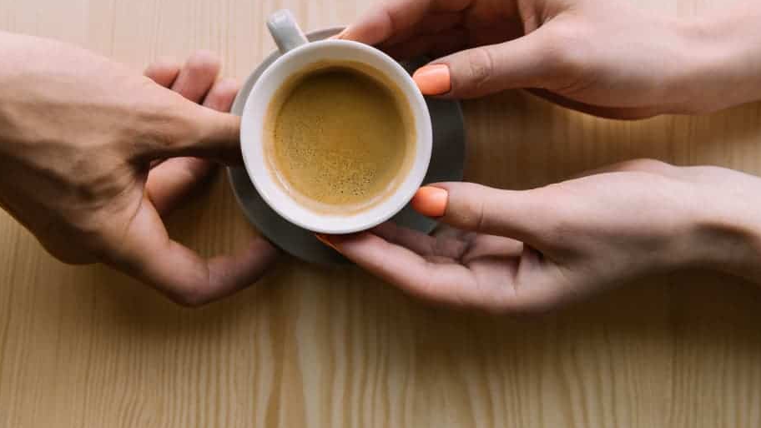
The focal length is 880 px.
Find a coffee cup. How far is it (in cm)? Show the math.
Pixel: (335, 132)
Endpoints: (276, 12), (376, 224)
Span in pixels = sqrt((376 - 276)**2 + (224 - 12)**2) = 234 px
Real span ~ 10.6 cm
Depth = focal length * real span / span in pixels = 880 * 10.6 / 234 = 39.9 cm
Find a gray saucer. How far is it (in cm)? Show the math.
Pixel: (405, 217)
Endpoints: (241, 209), (464, 135)
Span in pixels = sqrt((464 - 241)**2 + (209 - 135)**2) = 235 px
Real span ~ 10.9 cm
Depth = focal length * real span / span in pixels = 880 * 10.9 / 235 = 40.8 cm
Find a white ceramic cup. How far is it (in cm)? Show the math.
Pixel: (269, 90)
Endpoints: (276, 12), (369, 229)
Span in pixels = sqrt((369 - 276)**2 + (229 - 12)**2) = 236 px
Real span ~ 9.8 cm
Depth = focal length * real span / span in pixels = 880 * 9.8 / 236 = 36.5 cm
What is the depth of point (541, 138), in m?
0.435
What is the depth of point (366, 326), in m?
0.432
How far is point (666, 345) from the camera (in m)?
0.432
